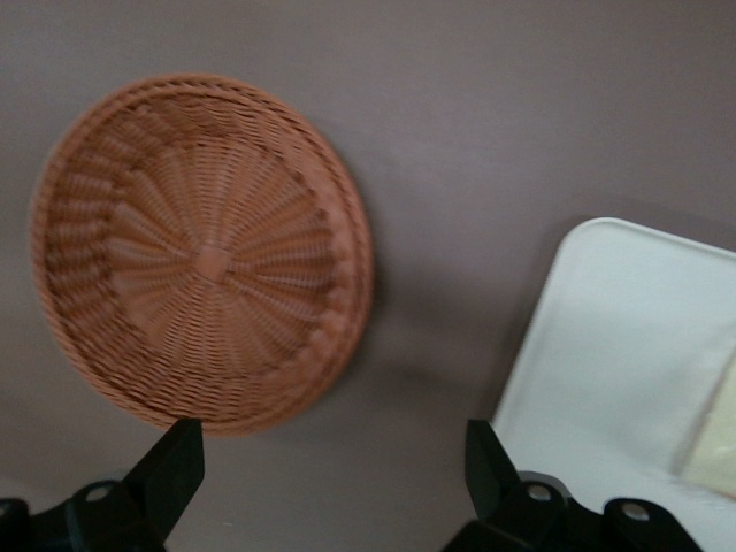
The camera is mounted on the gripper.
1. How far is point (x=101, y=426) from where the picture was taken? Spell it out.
Forty-six centimetres.
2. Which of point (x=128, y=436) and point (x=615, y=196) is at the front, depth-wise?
Point (x=615, y=196).
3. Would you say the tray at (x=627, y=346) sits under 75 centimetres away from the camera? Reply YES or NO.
YES.
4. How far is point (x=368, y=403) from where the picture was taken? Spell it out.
Forty-one centimetres.
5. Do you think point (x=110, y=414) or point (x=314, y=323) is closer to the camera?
Point (x=314, y=323).
